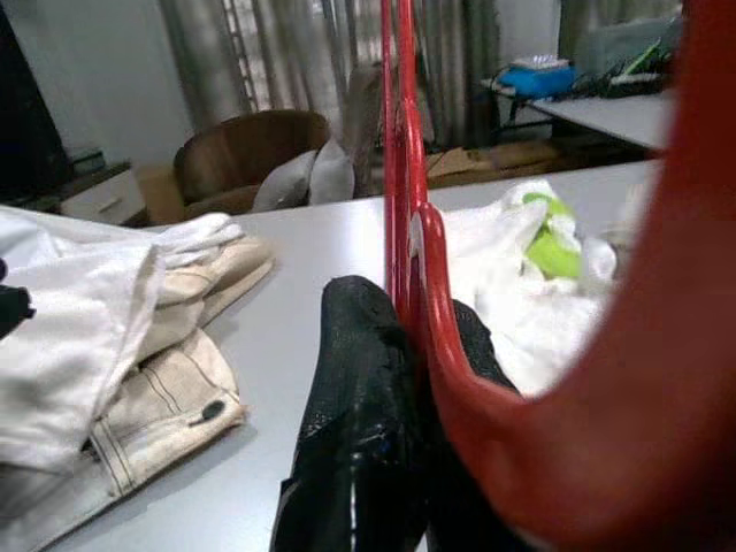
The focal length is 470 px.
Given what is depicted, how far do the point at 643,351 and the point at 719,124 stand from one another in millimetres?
25

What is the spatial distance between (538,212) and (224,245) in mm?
345

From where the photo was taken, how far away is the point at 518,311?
27.8cm

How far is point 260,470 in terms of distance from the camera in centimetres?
27.9

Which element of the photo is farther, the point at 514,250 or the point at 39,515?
the point at 514,250

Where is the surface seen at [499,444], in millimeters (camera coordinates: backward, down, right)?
(-61, 22, 17)

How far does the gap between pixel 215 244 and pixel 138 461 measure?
0.268m

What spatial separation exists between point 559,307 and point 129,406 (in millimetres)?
272

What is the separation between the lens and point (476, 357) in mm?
73

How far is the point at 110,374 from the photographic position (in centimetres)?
29.5

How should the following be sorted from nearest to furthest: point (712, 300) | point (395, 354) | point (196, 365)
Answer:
point (712, 300), point (395, 354), point (196, 365)

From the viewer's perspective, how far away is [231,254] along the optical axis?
49.4 cm

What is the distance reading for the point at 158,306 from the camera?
0.368 meters

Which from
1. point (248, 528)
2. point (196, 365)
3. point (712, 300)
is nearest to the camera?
point (712, 300)

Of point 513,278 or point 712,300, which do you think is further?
point 513,278

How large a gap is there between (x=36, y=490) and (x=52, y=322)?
0.091m

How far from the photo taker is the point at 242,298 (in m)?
0.487

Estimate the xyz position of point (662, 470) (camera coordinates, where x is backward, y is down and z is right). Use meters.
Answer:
(-0.048, 0.020, 0.030)

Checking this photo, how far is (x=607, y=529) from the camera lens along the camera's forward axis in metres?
0.050

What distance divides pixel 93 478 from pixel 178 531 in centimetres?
6.1

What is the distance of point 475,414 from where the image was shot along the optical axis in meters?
0.065

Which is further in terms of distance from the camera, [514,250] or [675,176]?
[514,250]

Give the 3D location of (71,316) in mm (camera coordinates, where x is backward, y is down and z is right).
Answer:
(-281, 24, -179)
